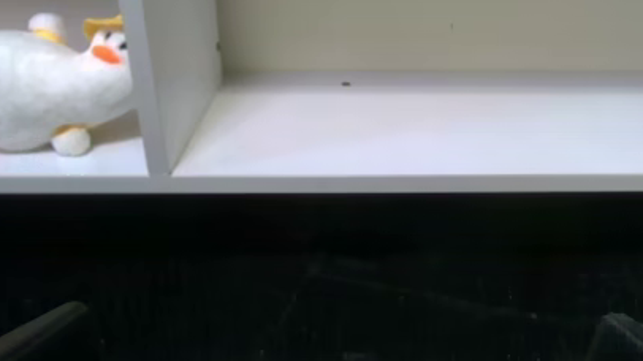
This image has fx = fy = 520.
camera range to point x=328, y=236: 0.41 m.
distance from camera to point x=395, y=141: 0.36 m.
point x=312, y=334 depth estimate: 0.32 m.
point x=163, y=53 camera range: 0.31 m.
